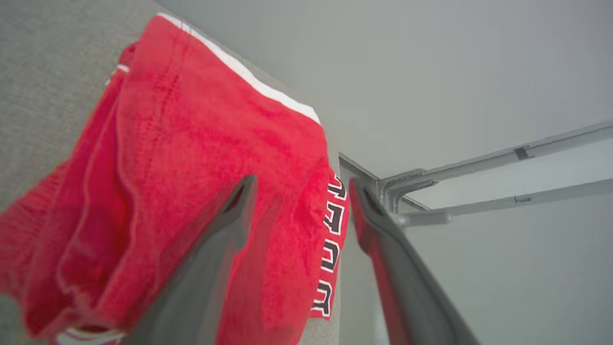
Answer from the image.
Report the depth value at the spot at pixel <72, 21>. -> That's 6.0 in.
What is the true 3D distance from the spot at pixel <75, 89> to the spot at pixel <98, 15>? -> The distance is about 2.9 in.
Could you estimate how far the spot at pixel <392, 140> is from the camera? -> It's 27.7 in away.
